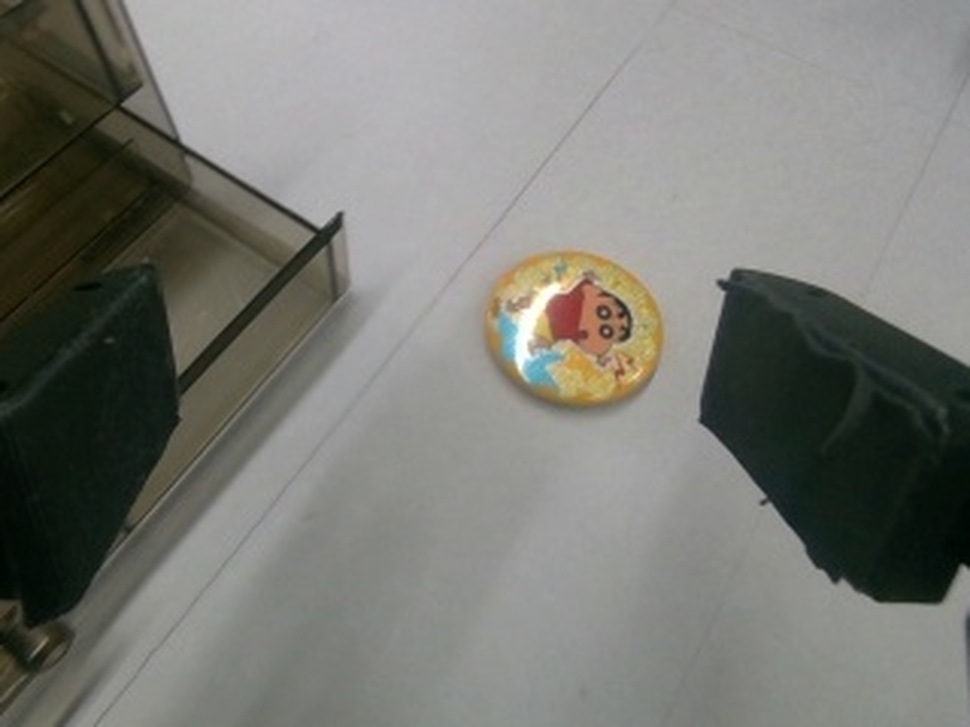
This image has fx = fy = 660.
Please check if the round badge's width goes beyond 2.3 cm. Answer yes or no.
Yes
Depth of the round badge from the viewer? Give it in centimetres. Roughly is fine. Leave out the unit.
16
